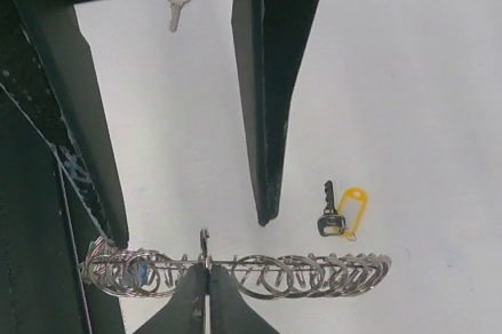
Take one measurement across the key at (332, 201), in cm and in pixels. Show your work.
True size ≈ 4.8 cm
Edges: (332, 183), (332, 235)
Apparent size = 235 − 183 = 52 px
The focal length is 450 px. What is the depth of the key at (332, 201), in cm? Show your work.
Distance from the camera = focal length × true size / apparent size = 450 × 4.8 / 52 = 41.5 cm
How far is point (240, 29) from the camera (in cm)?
12.4
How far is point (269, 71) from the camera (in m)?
0.11
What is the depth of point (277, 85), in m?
0.11
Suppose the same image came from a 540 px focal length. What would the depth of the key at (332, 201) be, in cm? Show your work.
Distance from the camera = focal length × true size / apparent size = 540 × 4.8 / 52 = 49.8 cm
